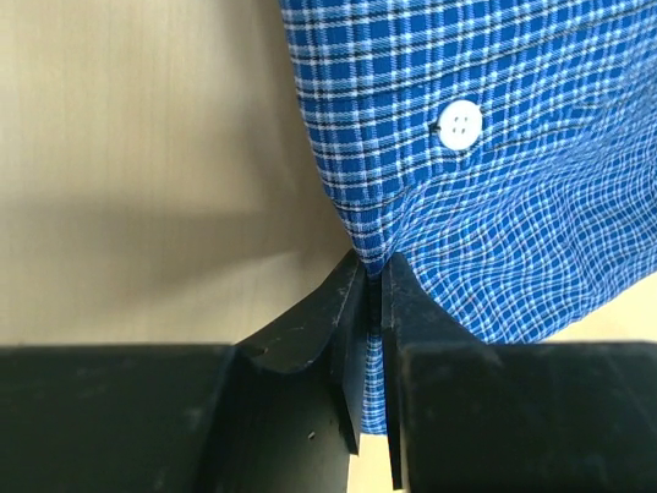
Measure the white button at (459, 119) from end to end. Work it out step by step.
Real size: about 1.5 cm
Edge pixels: (459, 100), (459, 151)
Apparent size = 151 - 100 = 51 px
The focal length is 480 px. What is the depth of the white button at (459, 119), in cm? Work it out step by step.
Distance from the camera = focal length * real size / apparent size = 480 * 1.5 / 51 = 14.1 cm
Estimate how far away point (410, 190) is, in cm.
13.4
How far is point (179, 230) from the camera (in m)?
0.134
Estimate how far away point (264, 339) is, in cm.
8.0
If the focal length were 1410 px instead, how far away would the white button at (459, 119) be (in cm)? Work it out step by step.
Distance from the camera = focal length * real size / apparent size = 1410 * 1.5 / 51 = 41.5 cm
